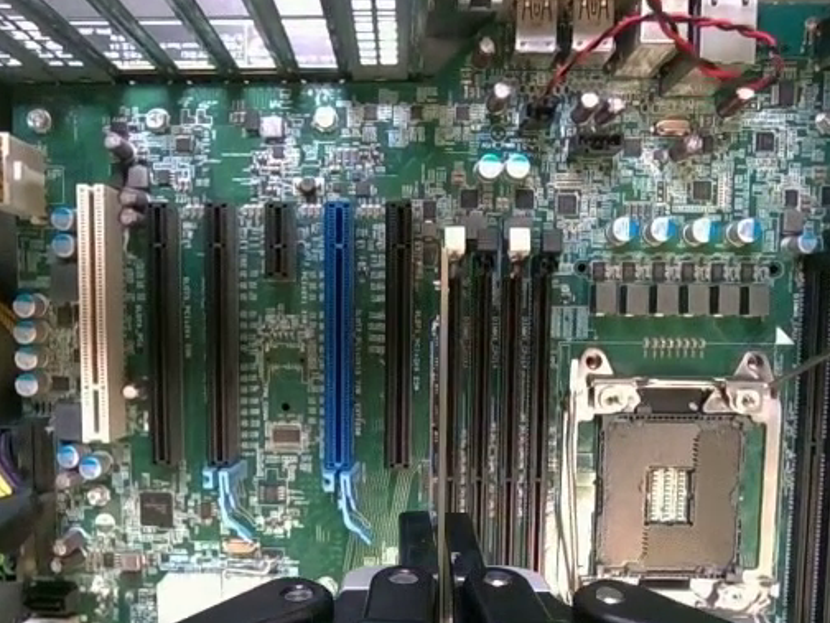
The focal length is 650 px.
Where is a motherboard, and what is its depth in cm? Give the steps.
Pixel: (321, 310)
Opposite edges: (18, 346), (802, 316)
Span in the image = sqrt((802 - 18)^2 + (346 - 316)^2) = 785 px
Real span: about 27.4 cm
Depth = focal length * real span / span in the image = 650 * 27.4 / 785 = 22.7 cm
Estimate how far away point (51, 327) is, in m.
0.228
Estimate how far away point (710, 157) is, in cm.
22.0
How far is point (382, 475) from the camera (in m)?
0.231
